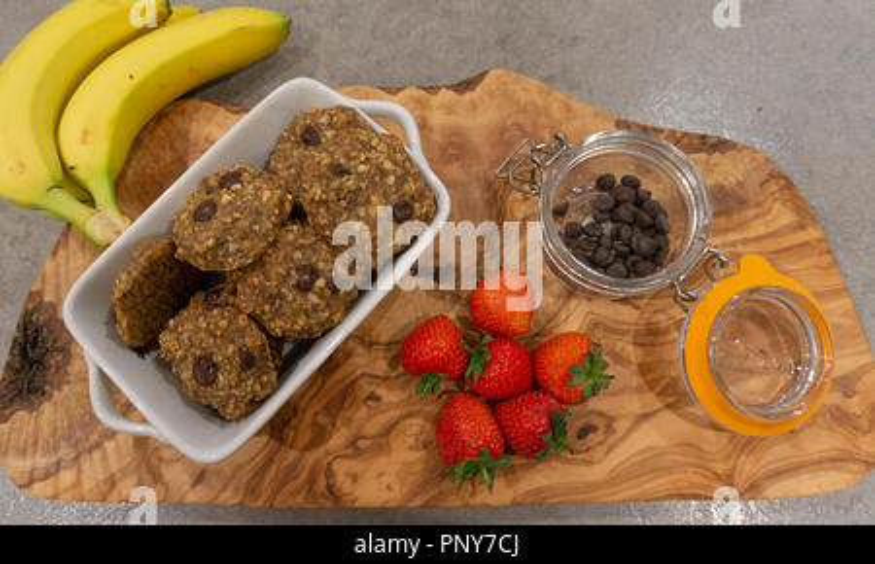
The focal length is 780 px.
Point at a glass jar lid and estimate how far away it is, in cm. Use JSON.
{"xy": [757, 351], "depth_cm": 40.7}
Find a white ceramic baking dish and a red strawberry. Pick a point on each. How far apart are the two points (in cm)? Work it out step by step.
White ceramic baking dish: pixel (158, 222), depth ≈ 35.3 cm
Red strawberry: pixel (469, 438), depth ≈ 37.1 cm
Difference in the image plane ≈ 17.4 cm
Depth difference = 37.1 - 35.3 = 1.8 cm
Total distance = √(difference in the image plane² + depth difference²) = √(17.4² + 1.8²) = 17.5 cm
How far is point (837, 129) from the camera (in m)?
0.492
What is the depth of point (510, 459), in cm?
39.2
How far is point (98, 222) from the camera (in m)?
0.383
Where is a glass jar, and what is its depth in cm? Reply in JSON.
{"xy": [726, 317], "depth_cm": 40.0}
